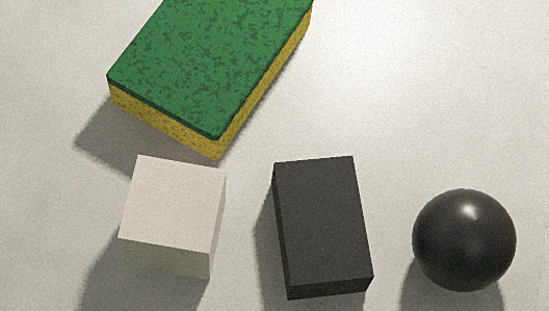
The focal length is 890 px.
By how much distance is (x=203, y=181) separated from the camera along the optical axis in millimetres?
471

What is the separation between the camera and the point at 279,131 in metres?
0.538

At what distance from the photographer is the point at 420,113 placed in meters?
0.549

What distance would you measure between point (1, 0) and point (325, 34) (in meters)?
0.202

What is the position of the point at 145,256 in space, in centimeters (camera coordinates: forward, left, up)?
(47.6, 6.9, -5.4)

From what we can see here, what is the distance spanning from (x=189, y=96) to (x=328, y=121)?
3.49 inches

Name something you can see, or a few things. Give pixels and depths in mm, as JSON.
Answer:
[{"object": "sponge", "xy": [211, 49], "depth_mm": 520}, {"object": "block", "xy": [173, 216], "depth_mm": 461}]

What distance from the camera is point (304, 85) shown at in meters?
0.552

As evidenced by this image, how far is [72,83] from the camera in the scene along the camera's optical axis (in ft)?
1.781

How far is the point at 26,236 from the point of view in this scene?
0.502m

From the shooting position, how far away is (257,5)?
21.05 inches

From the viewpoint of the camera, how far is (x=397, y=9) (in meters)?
0.579

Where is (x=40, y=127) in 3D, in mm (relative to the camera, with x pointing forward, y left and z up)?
(530, 137, 16)
